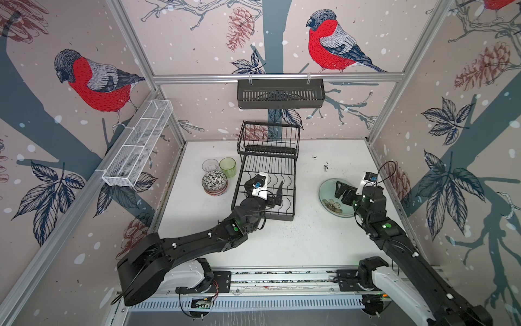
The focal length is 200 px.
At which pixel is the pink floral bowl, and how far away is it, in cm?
(216, 180), 99.0 cm
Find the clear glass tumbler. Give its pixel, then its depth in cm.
(213, 165), 105.9 cm
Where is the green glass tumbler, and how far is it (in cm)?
(227, 165), 103.3 cm
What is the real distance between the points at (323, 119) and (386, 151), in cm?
39.3
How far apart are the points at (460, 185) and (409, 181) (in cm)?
25.9
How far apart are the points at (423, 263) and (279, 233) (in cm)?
51.2
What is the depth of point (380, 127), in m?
1.175
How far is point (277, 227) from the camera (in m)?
0.886
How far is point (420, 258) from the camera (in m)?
0.496
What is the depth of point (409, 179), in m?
0.940
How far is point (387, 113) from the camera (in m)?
1.100
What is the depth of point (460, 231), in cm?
68.0
